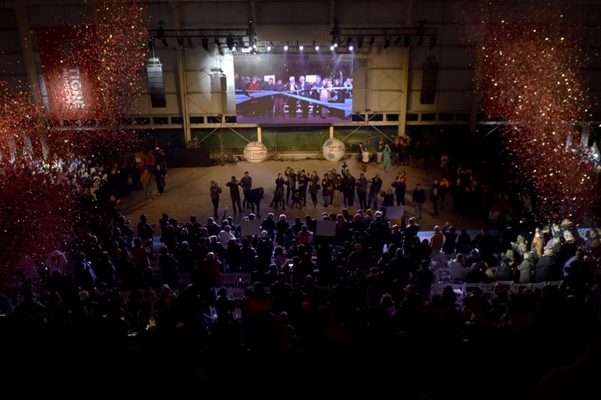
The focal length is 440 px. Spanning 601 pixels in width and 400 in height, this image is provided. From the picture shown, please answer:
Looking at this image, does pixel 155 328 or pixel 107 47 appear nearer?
pixel 155 328

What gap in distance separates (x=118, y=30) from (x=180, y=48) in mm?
2843

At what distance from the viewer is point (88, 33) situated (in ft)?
67.1

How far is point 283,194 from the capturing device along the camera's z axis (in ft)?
48.4

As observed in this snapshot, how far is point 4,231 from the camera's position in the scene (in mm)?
9406

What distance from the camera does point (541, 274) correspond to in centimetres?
821

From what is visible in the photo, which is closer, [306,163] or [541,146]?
[541,146]

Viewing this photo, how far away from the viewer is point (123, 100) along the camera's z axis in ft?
72.0

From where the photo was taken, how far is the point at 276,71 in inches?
840

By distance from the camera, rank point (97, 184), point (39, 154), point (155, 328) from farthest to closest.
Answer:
point (39, 154), point (97, 184), point (155, 328)

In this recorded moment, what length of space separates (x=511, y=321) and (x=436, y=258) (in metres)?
4.54

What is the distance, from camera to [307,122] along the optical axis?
22250mm

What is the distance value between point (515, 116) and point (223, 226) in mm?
16356

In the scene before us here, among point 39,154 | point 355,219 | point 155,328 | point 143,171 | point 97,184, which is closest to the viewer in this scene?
point 155,328

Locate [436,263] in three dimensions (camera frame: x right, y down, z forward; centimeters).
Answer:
(312, 144, 1012)

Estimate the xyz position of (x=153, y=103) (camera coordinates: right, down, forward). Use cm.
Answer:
(-633, -414, 1905)

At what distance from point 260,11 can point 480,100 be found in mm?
11726

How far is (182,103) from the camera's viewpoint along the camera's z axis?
22219mm

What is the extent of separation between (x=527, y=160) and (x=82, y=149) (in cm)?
1944

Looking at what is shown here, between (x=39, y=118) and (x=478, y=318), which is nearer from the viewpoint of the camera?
(x=478, y=318)

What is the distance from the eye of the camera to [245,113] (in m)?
22.0

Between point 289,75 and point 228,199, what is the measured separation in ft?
27.0

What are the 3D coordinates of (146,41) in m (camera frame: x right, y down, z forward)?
(-7.15, -7.38, 20.59)
